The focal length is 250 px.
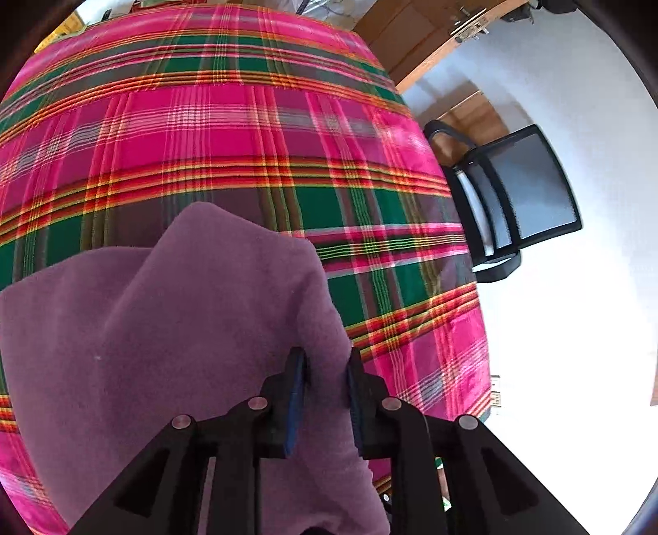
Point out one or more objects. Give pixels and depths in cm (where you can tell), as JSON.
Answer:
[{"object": "wooden door", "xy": [423, 37]}, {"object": "black mesh chair", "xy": [518, 197]}, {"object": "purple fleece cloth", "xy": [164, 329], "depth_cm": 11.9}]

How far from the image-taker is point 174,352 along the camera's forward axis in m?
0.120

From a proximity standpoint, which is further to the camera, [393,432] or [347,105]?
[347,105]

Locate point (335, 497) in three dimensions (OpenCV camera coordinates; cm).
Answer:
(0.6, 12.3, 11.3)

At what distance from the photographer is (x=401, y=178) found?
269mm

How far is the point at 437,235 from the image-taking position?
0.907 feet

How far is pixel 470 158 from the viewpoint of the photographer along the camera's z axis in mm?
816

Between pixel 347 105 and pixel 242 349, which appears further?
pixel 347 105

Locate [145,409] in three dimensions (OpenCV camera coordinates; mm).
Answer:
(-103, 68, 105)

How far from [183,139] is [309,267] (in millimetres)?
165

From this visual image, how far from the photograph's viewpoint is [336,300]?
20.0 centimetres

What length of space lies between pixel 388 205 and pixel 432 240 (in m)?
0.068

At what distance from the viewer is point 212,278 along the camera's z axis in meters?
0.133

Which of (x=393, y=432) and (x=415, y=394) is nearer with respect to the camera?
(x=393, y=432)

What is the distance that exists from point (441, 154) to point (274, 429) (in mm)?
1296

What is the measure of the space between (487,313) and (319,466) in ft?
3.921

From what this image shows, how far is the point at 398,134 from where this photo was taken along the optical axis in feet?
0.955

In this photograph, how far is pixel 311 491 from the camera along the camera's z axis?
116 millimetres
